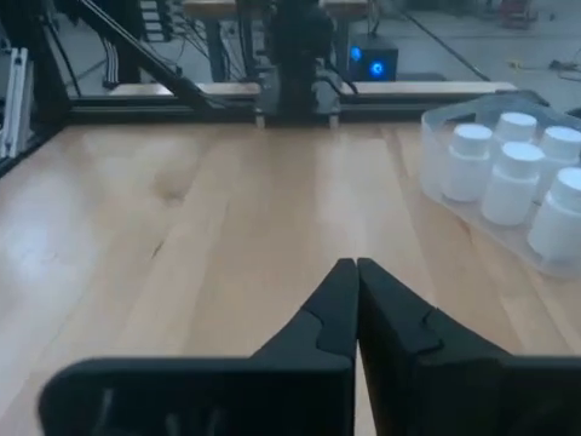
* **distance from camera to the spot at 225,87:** 714 mm
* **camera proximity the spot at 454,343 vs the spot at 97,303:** the spot at 454,343
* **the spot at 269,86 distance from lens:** 625 mm
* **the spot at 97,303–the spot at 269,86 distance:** 425 mm
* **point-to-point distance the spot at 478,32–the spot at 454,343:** 4748 mm
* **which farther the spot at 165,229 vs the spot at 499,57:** the spot at 499,57
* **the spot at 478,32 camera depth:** 3950 mm
